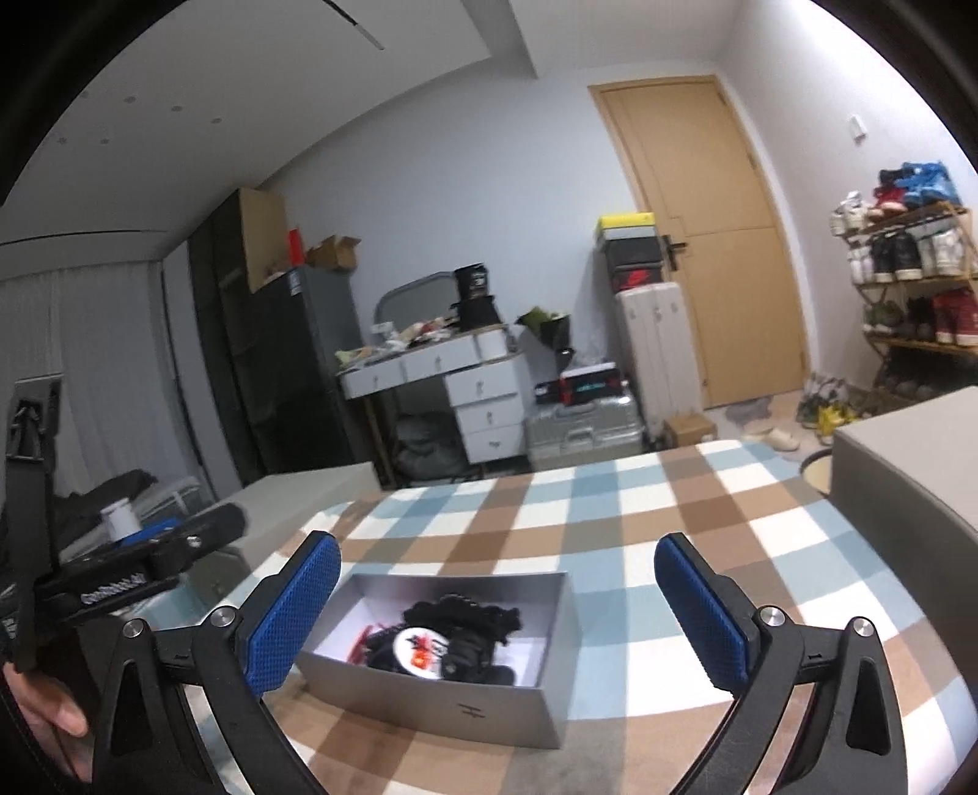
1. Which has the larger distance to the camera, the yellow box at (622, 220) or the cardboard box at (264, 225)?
The cardboard box.
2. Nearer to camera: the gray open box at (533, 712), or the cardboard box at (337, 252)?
The gray open box.
